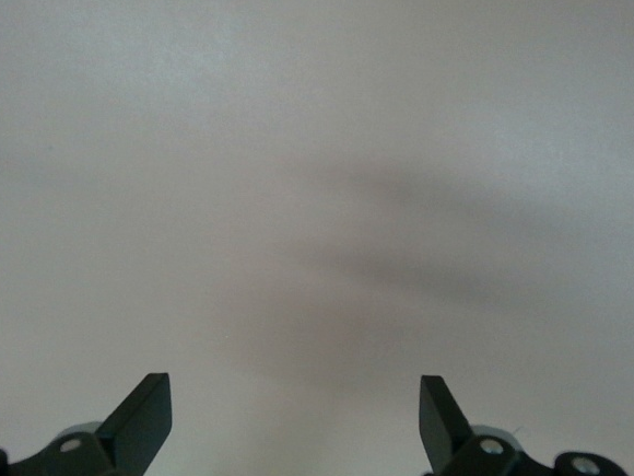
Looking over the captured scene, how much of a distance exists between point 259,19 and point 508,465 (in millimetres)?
498

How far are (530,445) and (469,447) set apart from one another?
0.685m

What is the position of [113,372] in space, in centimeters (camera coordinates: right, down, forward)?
(-29.1, 19.2, 60.4)

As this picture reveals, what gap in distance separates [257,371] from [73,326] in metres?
0.263

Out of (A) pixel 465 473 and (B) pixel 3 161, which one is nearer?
(A) pixel 465 473

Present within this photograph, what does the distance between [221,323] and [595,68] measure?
546 mm

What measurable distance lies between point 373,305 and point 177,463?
387 millimetres

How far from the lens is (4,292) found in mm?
583

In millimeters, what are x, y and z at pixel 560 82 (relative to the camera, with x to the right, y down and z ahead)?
(275, -175, 475)

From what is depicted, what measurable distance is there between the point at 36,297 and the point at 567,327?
714 mm

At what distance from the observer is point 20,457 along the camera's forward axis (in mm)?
719

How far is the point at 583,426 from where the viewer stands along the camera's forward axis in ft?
1.895

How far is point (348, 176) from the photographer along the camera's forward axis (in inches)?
20.29

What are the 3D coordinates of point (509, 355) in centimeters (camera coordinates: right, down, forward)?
(25.8, 15.7, 56.1)

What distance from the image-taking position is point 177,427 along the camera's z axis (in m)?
0.685

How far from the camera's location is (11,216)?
1.822 feet

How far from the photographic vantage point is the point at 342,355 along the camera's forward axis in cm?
57.6

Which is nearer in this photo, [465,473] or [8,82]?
[465,473]

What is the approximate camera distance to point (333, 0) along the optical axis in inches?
18.45

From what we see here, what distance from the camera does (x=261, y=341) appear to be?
0.579m

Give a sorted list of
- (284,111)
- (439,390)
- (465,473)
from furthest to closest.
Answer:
1. (284,111)
2. (439,390)
3. (465,473)

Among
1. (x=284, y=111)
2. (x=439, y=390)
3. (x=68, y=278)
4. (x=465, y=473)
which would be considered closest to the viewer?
(x=465, y=473)
